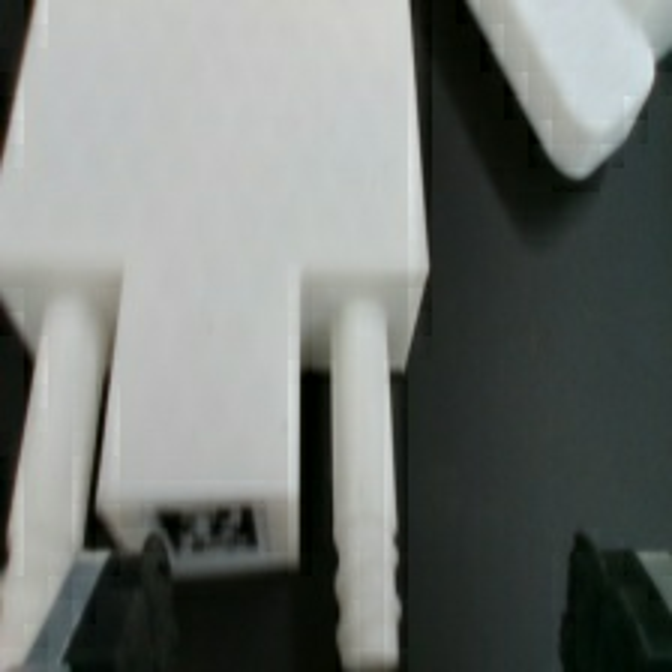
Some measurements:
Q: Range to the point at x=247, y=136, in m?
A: Around 0.113 m
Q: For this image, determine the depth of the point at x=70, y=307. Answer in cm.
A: Around 10.4 cm
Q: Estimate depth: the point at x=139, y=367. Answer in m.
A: Around 0.099 m
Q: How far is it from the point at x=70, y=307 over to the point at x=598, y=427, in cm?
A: Around 13.8 cm
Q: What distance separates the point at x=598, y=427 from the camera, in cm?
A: Around 13.6 cm
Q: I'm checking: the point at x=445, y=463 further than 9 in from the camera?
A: No
